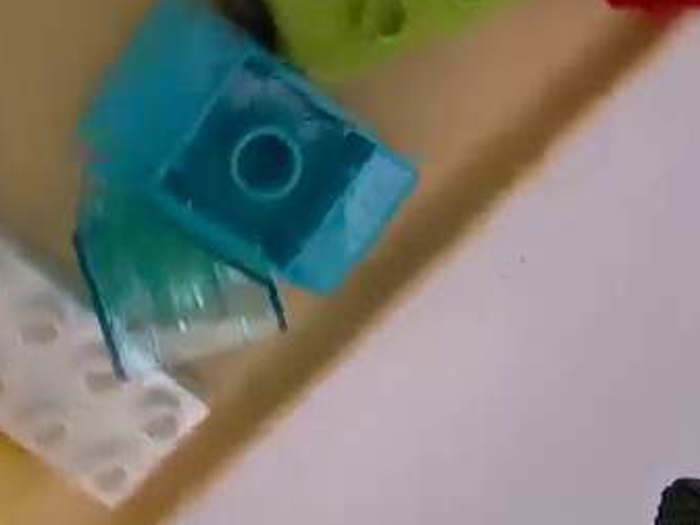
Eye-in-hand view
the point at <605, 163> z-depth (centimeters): 19.3
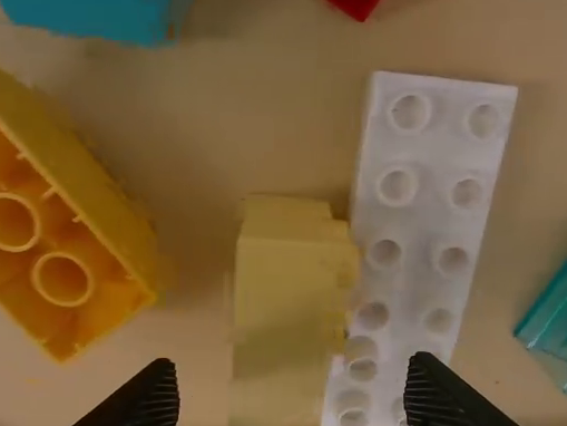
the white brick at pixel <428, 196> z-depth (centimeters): 10.5
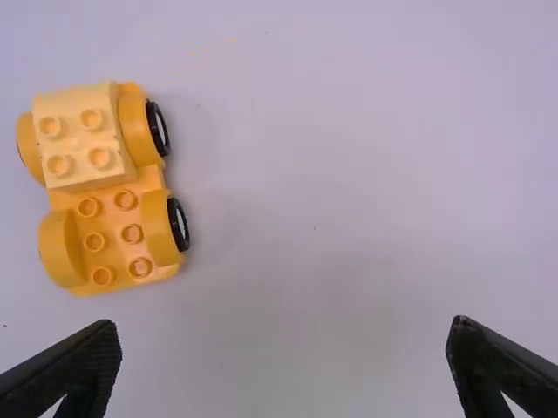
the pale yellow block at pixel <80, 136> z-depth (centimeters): 13.9
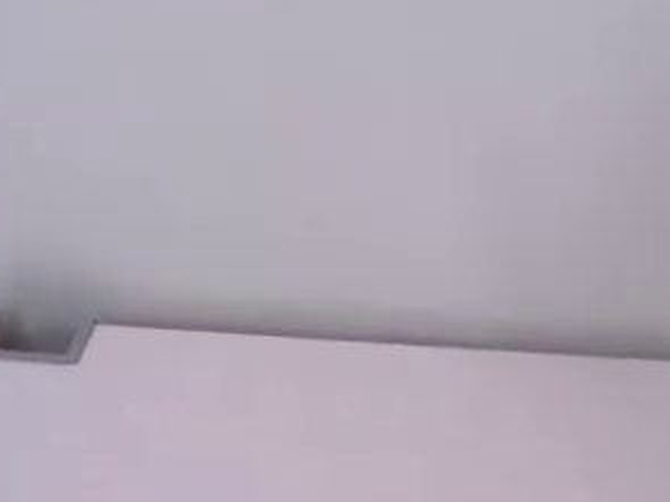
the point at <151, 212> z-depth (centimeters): 51.7
